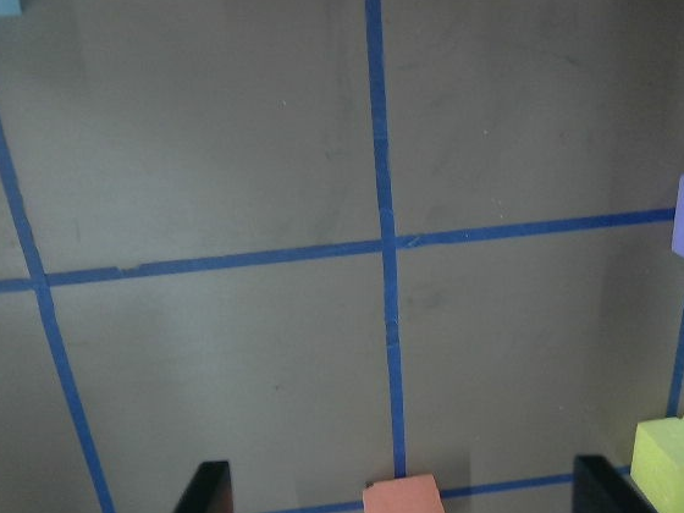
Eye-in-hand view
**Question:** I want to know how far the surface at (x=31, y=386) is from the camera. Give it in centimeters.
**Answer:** approximately 42.2 centimeters

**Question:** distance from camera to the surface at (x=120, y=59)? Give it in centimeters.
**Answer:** approximately 34.8 centimeters

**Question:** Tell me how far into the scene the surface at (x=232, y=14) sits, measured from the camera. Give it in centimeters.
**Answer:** approximately 34.4 centimeters

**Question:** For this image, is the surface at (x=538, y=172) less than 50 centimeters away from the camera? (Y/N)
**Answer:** Y

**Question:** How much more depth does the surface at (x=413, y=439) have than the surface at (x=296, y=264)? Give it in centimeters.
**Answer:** approximately 6.1 centimeters

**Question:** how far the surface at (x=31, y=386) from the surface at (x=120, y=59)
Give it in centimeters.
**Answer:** approximately 24.7 centimeters

